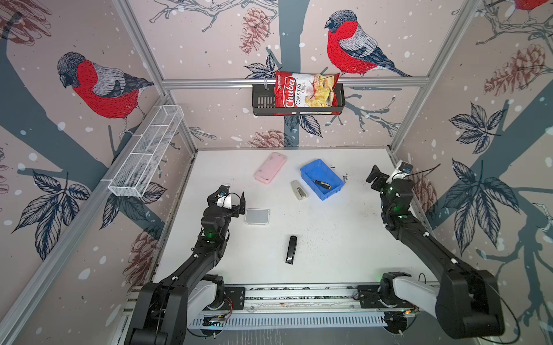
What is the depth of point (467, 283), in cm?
44.4
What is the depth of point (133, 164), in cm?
73.8
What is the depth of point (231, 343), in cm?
67.0
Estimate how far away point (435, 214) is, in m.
0.938
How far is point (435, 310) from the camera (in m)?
0.455
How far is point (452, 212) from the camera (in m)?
0.848
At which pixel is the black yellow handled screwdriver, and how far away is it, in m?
(326, 185), 1.037 m
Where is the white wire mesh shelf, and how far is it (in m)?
(136, 173), 0.725 m
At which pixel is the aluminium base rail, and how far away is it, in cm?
(342, 298), 75.8 cm
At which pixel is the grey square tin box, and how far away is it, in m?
(253, 216), 0.942 m
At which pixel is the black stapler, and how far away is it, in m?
(290, 258), 0.810 m
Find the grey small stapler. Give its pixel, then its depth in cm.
(299, 193), 100.2 cm
